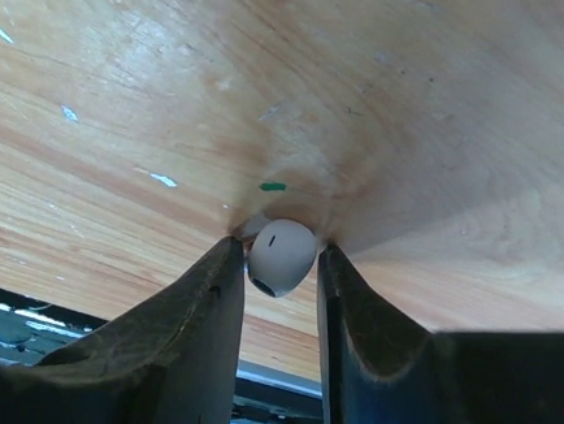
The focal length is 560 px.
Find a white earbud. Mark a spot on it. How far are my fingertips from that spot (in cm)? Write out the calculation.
Where the fingertips would meet: at (278, 249), depth: about 14.9 cm
White earbud: at (285, 246), depth: about 13.9 cm
Ahead = object depth - fingertip depth = 13.9 - 14.9 = -1.0 cm
Right of the fingertips: about 0.2 cm
Down from the fingertips: about -0.2 cm
Total distance = sqrt(ahead^2 + right^2 + down^2) = sqrt((-1.0)^2 + 0.2^2 + (-0.2)^2) = 1.0 cm
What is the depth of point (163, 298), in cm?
10.1
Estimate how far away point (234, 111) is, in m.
0.10
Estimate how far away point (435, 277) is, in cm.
15.6
